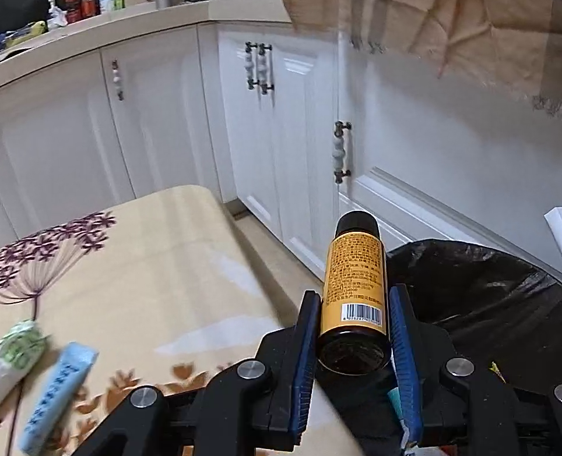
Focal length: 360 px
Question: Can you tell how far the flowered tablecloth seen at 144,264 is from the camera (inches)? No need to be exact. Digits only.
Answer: 10

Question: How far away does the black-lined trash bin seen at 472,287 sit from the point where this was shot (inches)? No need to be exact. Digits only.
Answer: 13

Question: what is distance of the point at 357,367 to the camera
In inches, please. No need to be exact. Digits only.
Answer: 4

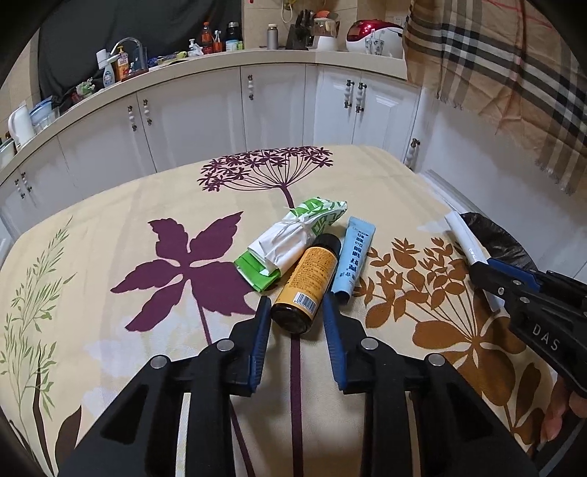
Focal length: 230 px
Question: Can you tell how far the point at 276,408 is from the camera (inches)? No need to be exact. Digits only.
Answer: 4

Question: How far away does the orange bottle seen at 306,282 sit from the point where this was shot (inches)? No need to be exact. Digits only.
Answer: 5

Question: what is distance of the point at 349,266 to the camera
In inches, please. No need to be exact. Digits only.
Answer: 5

